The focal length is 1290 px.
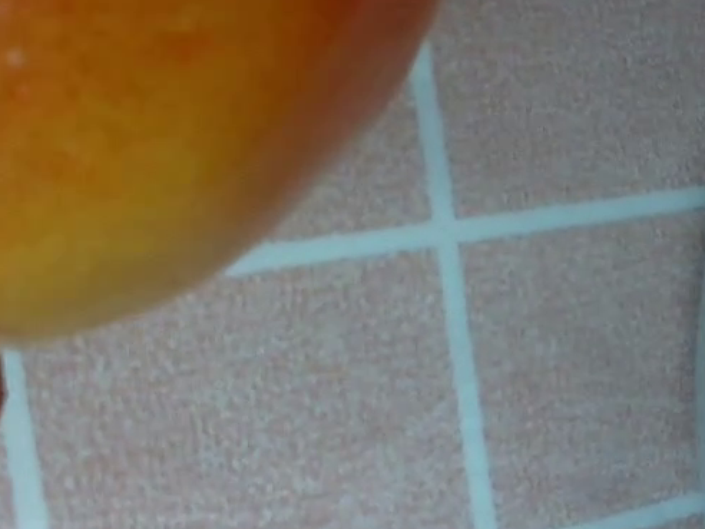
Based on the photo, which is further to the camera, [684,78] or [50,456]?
[684,78]

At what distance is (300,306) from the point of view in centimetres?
14.5

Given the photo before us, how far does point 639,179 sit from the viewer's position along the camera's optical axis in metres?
0.158

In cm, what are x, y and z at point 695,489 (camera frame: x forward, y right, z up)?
(16.0, 4.3, -2.9)

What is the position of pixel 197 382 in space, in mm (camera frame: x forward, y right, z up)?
(141, -16, -13)

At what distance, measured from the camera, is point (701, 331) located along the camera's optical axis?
6.12 inches

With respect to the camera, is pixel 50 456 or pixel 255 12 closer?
pixel 255 12

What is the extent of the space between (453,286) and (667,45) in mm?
42

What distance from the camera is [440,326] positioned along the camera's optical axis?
15.0cm

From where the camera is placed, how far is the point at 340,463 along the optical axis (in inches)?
5.75

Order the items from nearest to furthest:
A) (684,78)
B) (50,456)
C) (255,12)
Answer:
1. (255,12)
2. (50,456)
3. (684,78)

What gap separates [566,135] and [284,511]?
0.180ft

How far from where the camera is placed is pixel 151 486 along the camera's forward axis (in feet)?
0.460

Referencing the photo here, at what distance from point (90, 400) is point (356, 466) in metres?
0.029

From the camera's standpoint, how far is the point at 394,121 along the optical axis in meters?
0.148

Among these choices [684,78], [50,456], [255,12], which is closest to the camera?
[255,12]

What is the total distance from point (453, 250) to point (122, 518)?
46 millimetres

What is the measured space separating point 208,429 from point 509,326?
3.7cm

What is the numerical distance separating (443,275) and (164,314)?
0.031 meters

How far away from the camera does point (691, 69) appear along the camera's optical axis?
0.160 meters

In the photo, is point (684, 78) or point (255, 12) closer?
point (255, 12)

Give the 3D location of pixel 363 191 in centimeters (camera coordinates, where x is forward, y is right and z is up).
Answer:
(14.7, 0.1, 0.8)

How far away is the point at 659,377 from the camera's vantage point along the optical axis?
0.520ft
